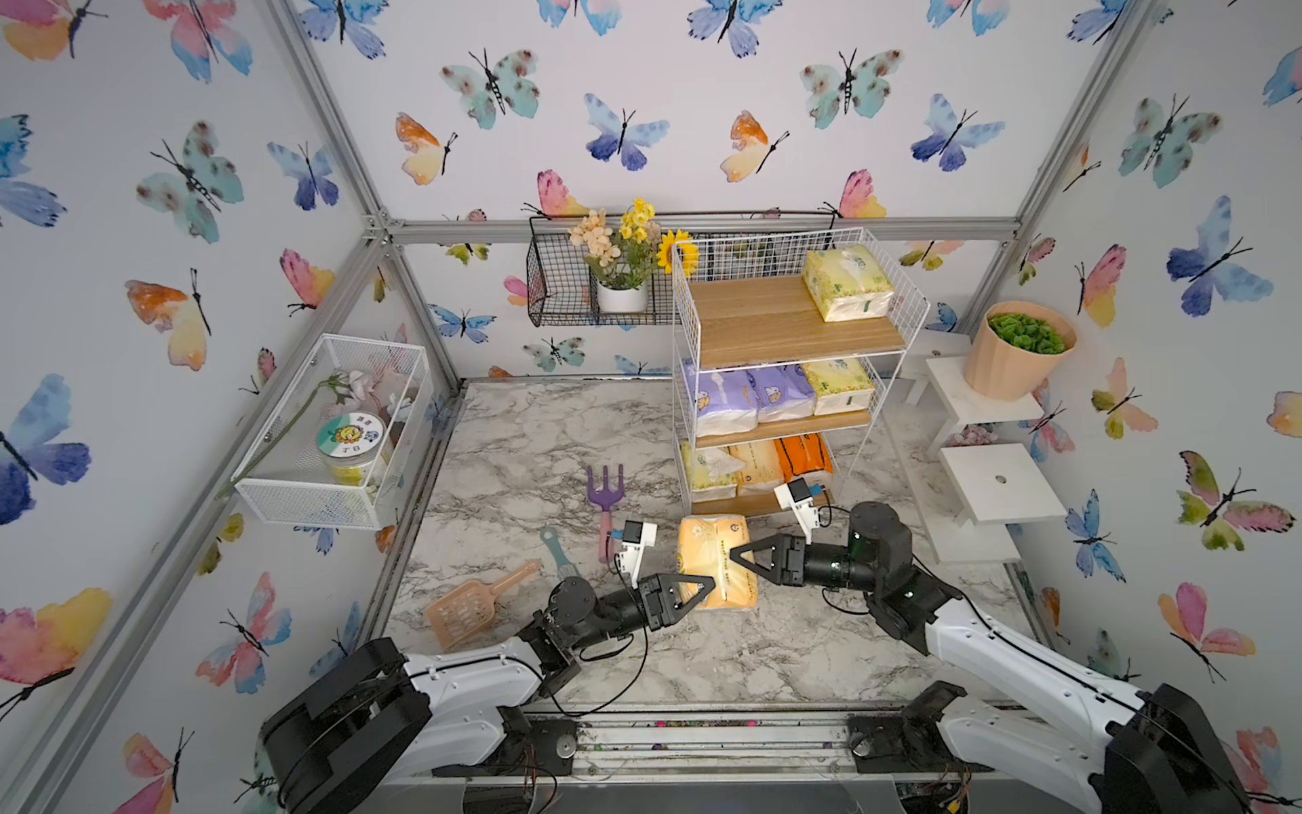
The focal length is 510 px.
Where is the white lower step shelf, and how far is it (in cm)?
(997, 483), 86.3 cm
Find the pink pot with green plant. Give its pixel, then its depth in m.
(1016, 344), 0.792 m
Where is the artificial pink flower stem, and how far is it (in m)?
(351, 389), 0.765 m
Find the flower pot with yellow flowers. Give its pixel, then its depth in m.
(619, 255), 0.867 m
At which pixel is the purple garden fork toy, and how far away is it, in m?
(606, 498), 1.026 m
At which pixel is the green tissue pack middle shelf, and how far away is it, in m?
(847, 386), 0.802 m
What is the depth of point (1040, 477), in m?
0.87
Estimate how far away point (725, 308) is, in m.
0.76
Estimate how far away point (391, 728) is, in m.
0.42
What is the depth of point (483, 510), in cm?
101.2
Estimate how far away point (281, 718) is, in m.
0.44
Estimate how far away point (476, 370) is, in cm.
124.2
